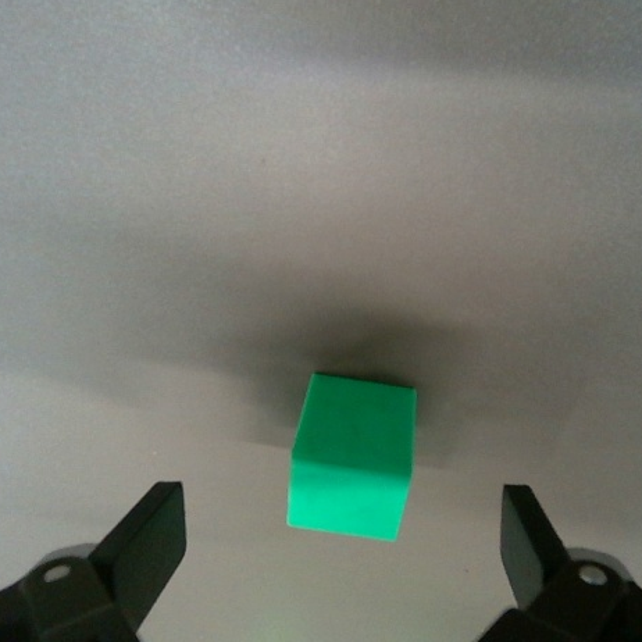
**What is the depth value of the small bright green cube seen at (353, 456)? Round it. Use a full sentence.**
In this image, the depth of the small bright green cube seen at (353, 456) is roughly 15 cm.

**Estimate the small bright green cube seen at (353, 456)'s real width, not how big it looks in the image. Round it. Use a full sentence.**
A grasp on the small bright green cube seen at (353, 456) requires a jaw opening of about 3 cm.

